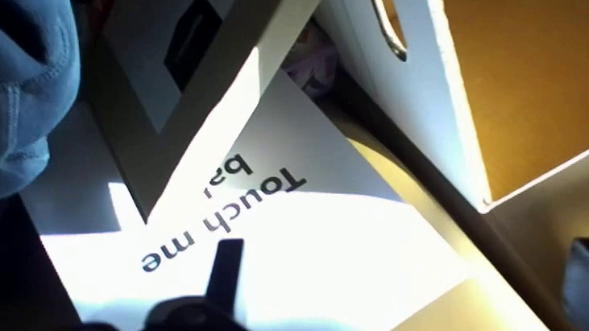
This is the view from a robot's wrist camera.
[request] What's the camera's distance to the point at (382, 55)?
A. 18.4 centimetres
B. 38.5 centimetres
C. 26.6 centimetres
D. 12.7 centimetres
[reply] B.
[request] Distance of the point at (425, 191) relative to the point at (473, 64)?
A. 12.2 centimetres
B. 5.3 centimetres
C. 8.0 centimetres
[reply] A.
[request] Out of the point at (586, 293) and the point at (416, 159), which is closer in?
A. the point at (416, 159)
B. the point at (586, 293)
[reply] B.
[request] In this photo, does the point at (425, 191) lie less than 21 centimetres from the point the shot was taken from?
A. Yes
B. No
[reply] B.
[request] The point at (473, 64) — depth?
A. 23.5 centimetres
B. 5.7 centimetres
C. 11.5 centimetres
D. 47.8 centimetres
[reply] D.
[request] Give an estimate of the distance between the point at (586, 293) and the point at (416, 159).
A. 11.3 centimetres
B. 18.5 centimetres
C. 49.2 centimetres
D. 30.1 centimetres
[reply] D.
